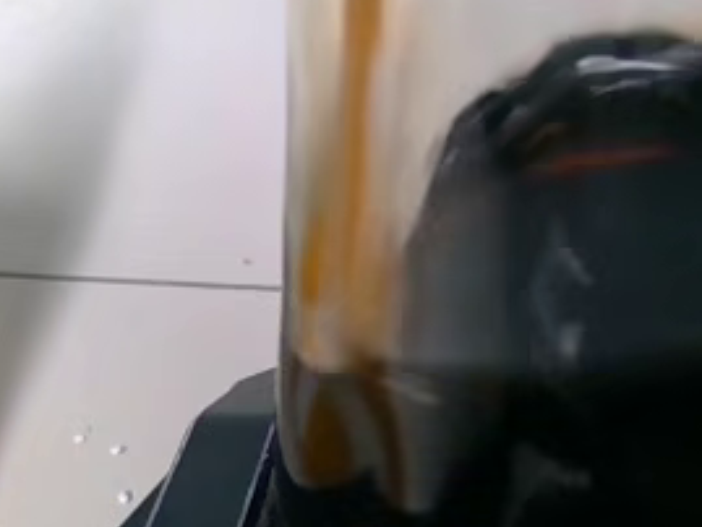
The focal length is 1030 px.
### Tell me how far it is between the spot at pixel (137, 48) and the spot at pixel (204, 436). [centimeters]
25.4

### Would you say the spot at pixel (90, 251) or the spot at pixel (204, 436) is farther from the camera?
spot at pixel (90, 251)

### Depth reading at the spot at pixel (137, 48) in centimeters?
31.1

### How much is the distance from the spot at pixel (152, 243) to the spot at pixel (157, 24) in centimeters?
9.5

